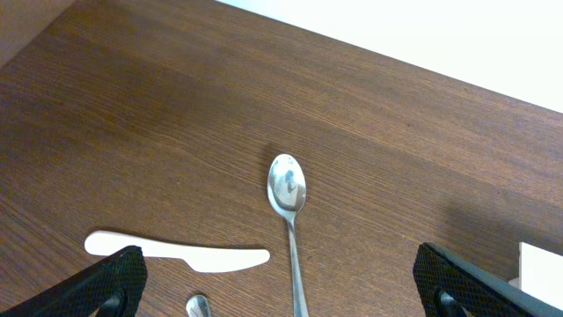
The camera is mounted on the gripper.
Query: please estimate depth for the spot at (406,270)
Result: 28.3 centimeters.
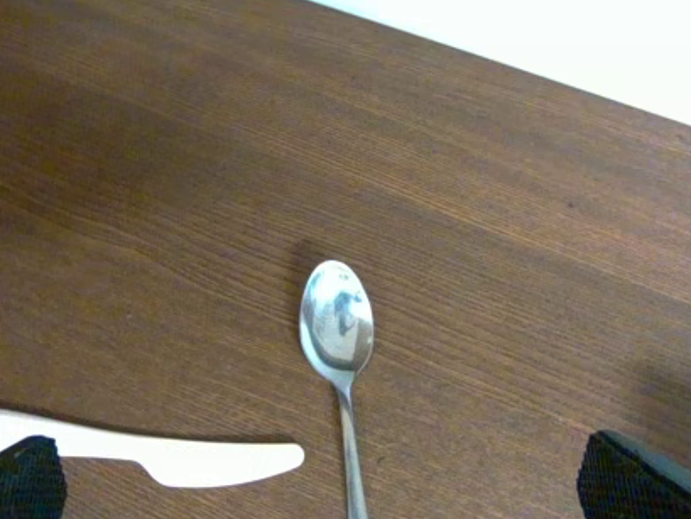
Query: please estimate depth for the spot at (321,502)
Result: 27.1 centimeters.
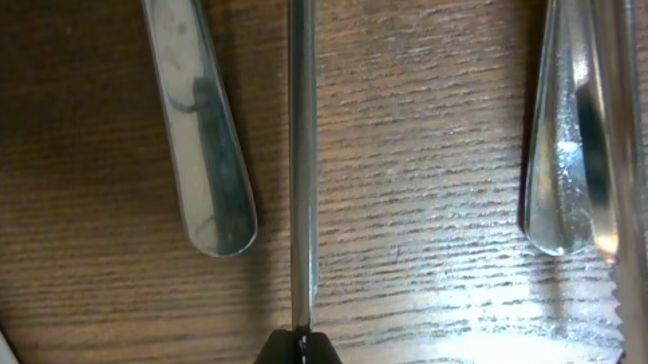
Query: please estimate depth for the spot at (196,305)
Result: 11.7 centimeters.
